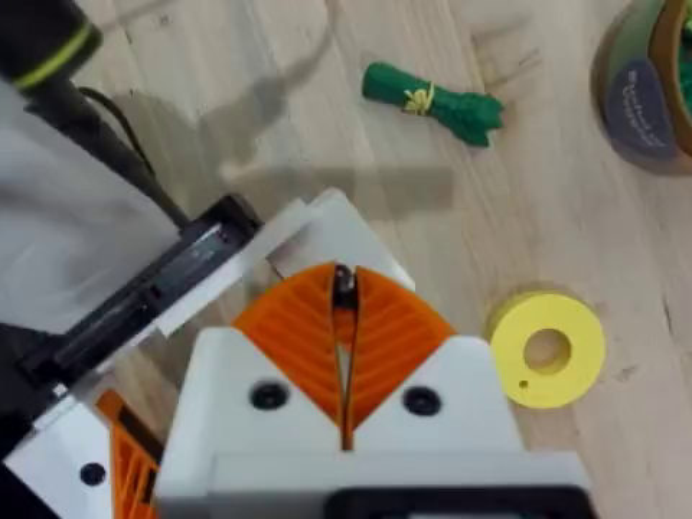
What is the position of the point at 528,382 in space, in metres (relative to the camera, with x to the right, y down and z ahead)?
(0.136, 0.092, 0.401)

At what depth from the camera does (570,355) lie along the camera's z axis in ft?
1.32

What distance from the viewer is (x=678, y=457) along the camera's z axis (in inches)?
17.28

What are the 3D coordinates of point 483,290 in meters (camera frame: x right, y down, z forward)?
(0.104, 0.023, 0.404)

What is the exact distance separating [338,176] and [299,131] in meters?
0.04

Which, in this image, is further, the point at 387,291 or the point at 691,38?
the point at 691,38

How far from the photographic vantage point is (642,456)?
43.6cm

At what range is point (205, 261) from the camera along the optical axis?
19.0 centimetres

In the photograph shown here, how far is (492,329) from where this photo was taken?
15.67 inches

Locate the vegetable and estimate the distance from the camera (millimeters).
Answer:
(433, 100), 359 millimeters

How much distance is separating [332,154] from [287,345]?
25.8 centimetres

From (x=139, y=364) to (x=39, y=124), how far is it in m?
0.30

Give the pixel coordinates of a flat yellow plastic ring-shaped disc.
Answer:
[547, 348]

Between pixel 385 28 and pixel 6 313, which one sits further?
pixel 385 28

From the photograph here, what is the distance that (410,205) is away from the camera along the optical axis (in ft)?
1.28

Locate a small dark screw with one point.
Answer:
[345,289]

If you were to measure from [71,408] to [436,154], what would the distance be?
0.933ft

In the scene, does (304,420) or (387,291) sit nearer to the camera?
(304,420)

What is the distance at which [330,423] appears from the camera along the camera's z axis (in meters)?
0.12

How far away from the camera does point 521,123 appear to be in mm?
388

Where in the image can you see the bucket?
[684, 87]
